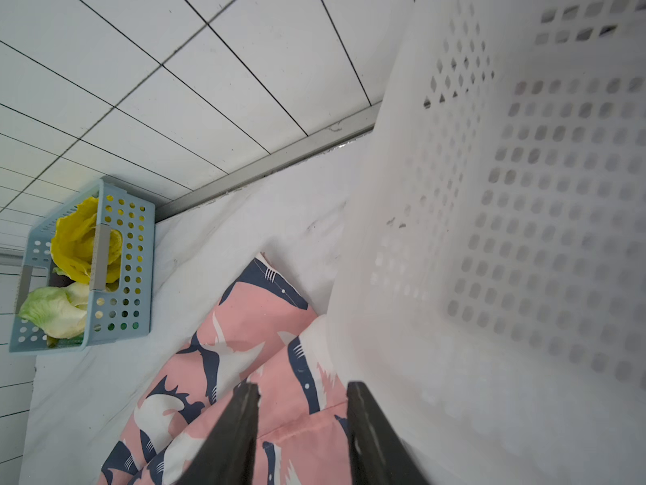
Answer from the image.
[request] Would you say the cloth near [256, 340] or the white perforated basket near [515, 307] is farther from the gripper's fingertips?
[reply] the cloth
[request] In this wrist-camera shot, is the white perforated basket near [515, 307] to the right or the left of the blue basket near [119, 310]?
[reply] right
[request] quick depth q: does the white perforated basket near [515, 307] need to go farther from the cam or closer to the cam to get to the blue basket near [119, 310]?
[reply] farther
